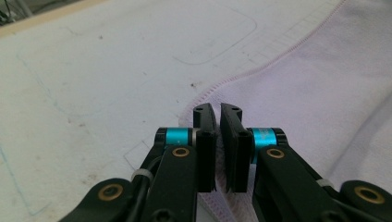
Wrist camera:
[request] What's the camera's distance to the stitched towel located at (324, 93)? Reply in plain English.
[reply] In this image, the depth of the stitched towel located at (324, 93) is roughly 21.0 centimetres.
[request] For the log: distance between the spot at (315, 63) and the stitched towel located at (324, 93)? Reply in plain English.
[reply] A straight line from the spot at (315, 63) to the stitched towel located at (324, 93) would be 4.8 centimetres long.
[request] The spot at (197, 40) farther than the spot at (75, 118) by? Reply in plain English.
[reply] The depth gap between the spot at (75, 118) and the farther spot at (197, 40) is 7.8 centimetres.
[request] The spot at (57, 189) from the spot at (201, 57), distance? Reply in plain English.
[reply] The vector from the spot at (57, 189) to the spot at (201, 57) has a length of 19.2 centimetres.
[request] Camera-to-spot at (381, 150) range? Reply in plain English.
[reply] From where the picture was taken, the spot at (381, 150) is about 17.2 centimetres away.
[request] depth from camera for the spot at (201, 57)
Reply in plain English.
[reply] The camera is separated from the spot at (201, 57) by 24.5 centimetres.
